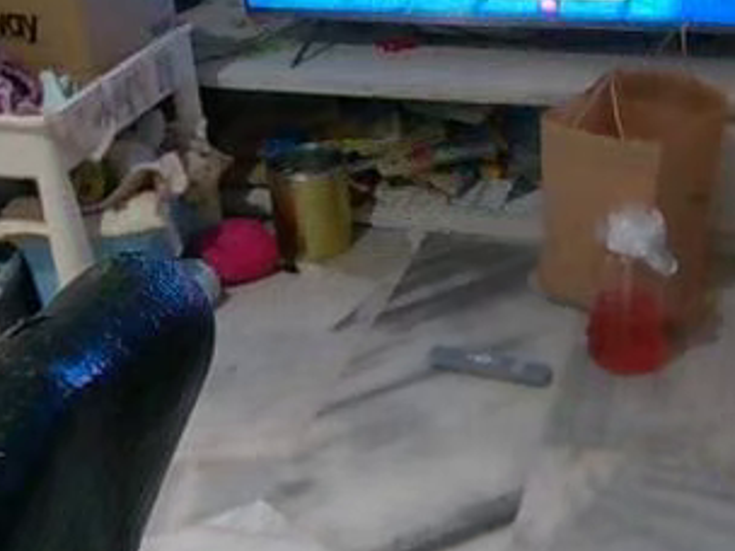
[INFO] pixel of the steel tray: not in view
